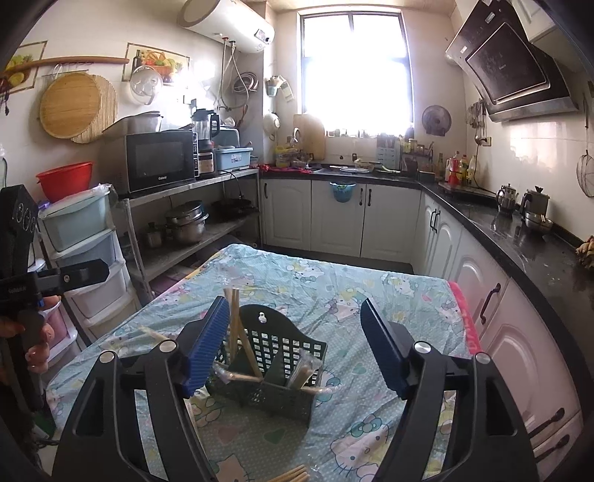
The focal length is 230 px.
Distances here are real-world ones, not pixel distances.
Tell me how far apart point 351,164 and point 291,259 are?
1584 mm

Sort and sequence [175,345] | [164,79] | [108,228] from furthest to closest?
[164,79] → [108,228] → [175,345]

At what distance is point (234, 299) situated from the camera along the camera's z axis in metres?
0.27

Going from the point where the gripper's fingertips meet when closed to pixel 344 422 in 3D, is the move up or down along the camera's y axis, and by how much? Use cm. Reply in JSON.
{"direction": "down", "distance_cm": 21.8}

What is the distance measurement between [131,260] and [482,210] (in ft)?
5.61

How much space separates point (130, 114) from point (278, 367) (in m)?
1.46

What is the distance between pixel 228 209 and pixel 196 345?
1.67 metres

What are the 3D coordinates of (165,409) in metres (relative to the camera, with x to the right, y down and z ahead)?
(-0.037, 0.048, 0.044)

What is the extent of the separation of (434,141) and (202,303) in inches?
84.42

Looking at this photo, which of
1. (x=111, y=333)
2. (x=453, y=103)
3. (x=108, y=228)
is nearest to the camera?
(x=111, y=333)

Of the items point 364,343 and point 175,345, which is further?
point 364,343

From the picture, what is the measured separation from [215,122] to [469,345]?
1549mm

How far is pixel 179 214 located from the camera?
1129 mm

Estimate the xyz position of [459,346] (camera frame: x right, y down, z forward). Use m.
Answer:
(0.331, 0.207, 0.338)

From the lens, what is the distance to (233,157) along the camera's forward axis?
1.50 metres

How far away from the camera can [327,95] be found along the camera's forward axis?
1.91 meters

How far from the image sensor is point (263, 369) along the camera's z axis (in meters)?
0.32

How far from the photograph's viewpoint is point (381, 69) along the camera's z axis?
5.322ft

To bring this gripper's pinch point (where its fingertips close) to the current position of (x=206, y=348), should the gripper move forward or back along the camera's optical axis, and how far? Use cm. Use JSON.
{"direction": "back", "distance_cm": 4.7}

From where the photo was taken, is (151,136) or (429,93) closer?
(151,136)

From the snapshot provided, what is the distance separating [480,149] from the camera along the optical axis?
1250mm

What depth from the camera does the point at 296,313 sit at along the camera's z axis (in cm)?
48.9

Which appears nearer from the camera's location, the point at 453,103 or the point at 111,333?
the point at 111,333

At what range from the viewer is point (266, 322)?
284 mm

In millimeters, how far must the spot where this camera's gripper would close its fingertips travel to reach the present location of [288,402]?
189

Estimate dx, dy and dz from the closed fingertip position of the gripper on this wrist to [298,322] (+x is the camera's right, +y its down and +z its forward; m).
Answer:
(0.005, 0.128, 0.332)

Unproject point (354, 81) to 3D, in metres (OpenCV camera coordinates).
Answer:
(0.582, -1.601, 1.767)
